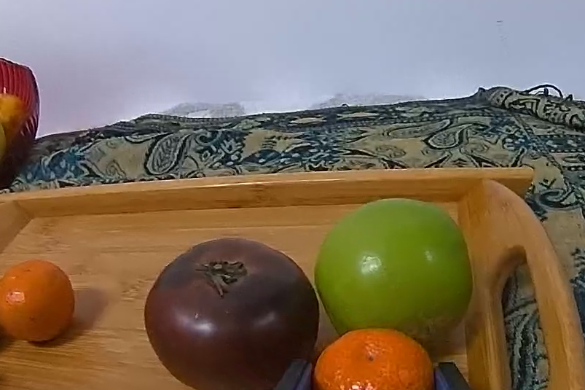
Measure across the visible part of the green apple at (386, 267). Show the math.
Physical size ≈ 5.6 cm
Endpoints: (317, 259), (472, 277)
Size in pixels = sqrt((472 - 317)^2 + (277 - 259)^2) = 156 px
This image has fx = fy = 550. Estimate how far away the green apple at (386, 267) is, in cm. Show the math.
Depth = focal length * physical size / size in pixels = 550 * 5.6 / 156 = 19.7 cm
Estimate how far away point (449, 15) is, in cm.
53.0
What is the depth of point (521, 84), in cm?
56.5
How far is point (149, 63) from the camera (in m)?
0.579
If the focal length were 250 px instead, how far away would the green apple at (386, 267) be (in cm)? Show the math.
Depth = focal length * physical size / size in pixels = 250 * 5.6 / 156 = 9.0 cm
